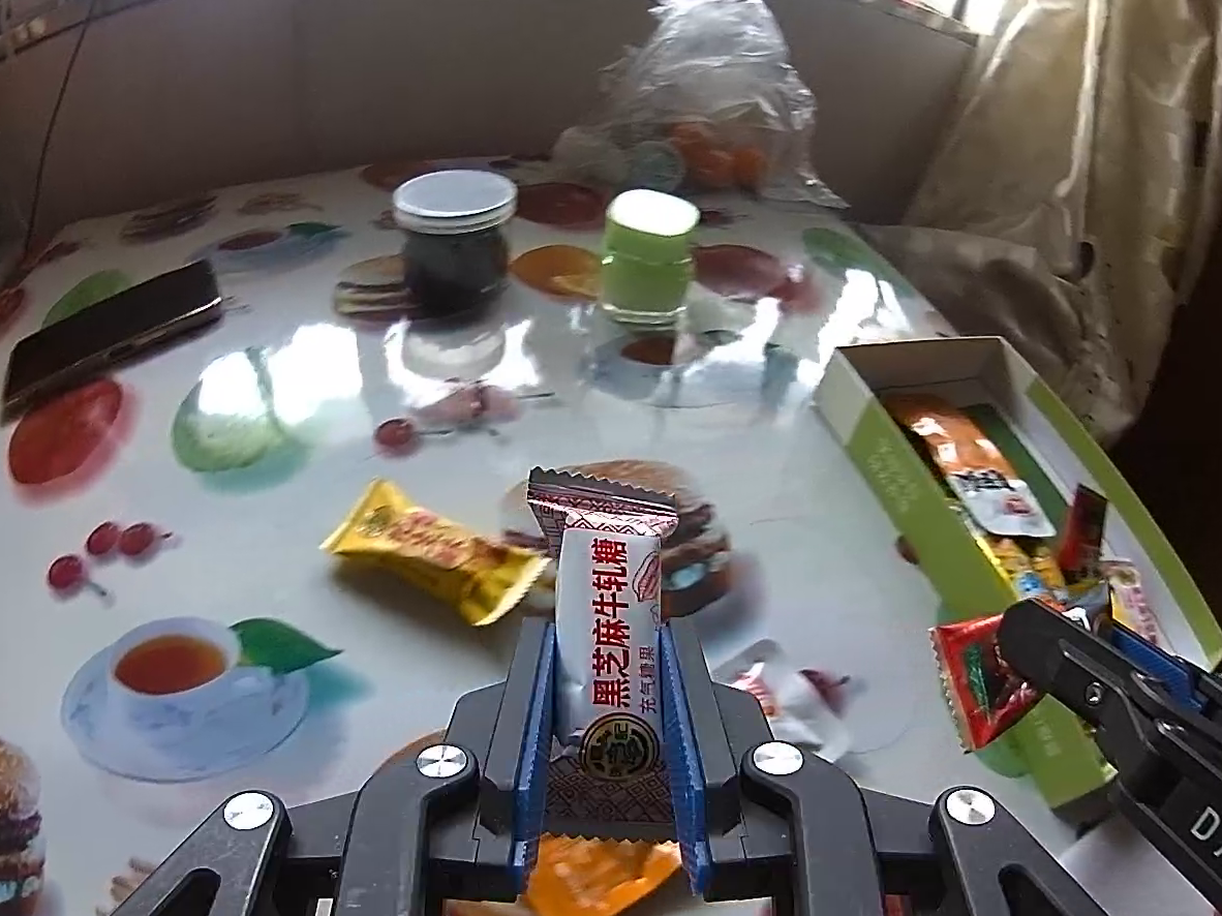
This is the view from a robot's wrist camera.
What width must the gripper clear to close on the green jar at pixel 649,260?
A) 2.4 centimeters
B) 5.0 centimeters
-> B) 5.0 centimeters
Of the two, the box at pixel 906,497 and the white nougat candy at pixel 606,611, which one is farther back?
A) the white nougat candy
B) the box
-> B) the box
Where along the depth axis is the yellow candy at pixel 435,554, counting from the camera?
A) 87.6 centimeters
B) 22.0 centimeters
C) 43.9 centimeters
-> B) 22.0 centimeters
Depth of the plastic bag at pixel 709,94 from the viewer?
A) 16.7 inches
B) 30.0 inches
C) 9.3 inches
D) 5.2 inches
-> A) 16.7 inches
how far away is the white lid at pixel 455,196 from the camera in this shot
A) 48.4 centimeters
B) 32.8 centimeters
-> B) 32.8 centimeters
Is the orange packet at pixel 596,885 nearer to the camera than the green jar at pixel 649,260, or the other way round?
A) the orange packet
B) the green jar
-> A) the orange packet
